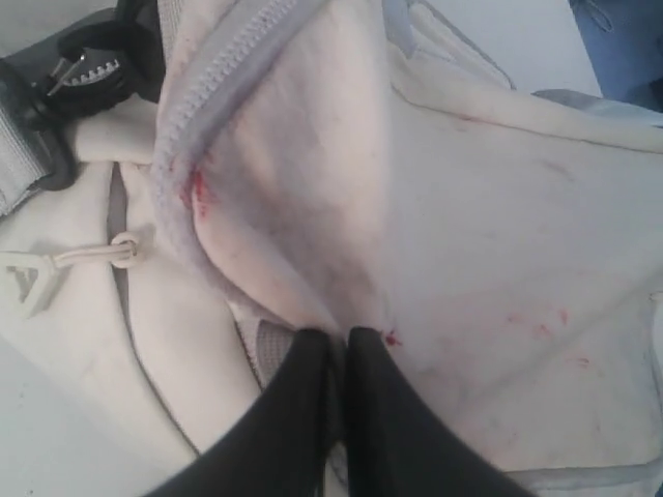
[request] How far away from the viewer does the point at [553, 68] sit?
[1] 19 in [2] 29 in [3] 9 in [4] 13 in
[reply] [1] 19 in
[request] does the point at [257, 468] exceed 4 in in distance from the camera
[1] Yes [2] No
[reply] [2] No
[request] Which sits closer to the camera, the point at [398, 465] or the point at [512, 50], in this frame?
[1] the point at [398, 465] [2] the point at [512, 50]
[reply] [1] the point at [398, 465]
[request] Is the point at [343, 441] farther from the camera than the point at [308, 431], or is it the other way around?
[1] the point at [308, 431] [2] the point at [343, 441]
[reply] [2] the point at [343, 441]
